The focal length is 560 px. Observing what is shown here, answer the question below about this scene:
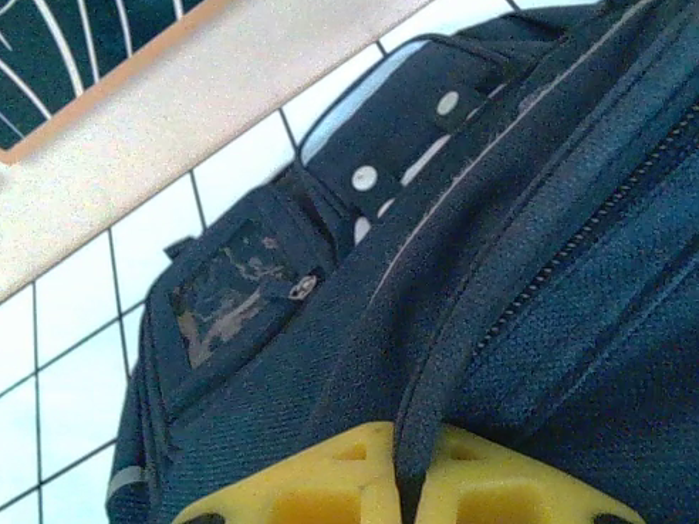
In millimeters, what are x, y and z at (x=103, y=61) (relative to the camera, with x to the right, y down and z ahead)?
(-177, -144, 410)

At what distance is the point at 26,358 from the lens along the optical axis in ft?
1.720

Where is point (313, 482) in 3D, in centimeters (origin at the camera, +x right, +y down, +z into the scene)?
(-0.5, 2.8, 7.3)

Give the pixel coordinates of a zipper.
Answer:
(607, 208)

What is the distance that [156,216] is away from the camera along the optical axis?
1.670ft

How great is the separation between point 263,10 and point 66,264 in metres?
0.309

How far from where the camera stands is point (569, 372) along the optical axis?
0.085 m

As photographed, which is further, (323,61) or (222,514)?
(323,61)

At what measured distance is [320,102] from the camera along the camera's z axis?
18.21 inches

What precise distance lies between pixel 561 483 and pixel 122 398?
1.430 feet

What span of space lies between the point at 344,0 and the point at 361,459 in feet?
1.352

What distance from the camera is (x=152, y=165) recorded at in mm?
499

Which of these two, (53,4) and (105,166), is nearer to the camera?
(53,4)

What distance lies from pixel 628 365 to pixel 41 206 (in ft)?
1.708

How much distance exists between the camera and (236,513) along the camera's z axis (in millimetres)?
66

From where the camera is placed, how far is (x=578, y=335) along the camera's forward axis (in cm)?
8.5

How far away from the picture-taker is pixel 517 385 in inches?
3.39

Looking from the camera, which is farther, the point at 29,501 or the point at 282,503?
the point at 29,501
